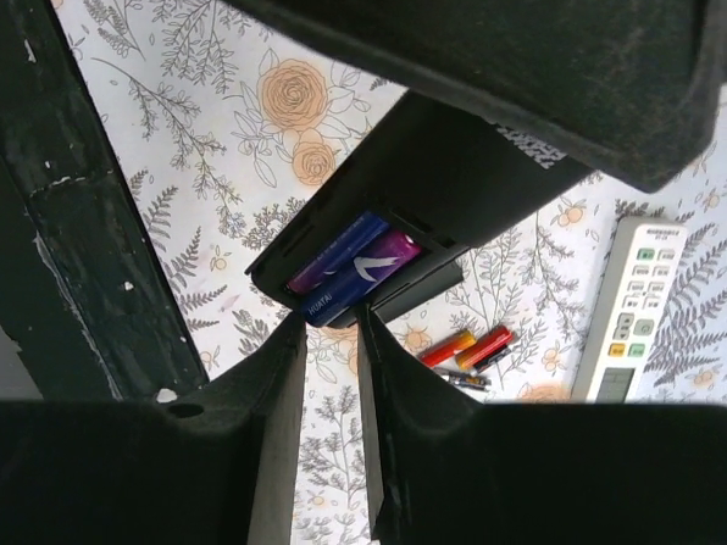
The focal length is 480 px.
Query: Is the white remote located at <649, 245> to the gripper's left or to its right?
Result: right
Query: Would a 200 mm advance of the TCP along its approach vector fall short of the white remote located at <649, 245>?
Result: no
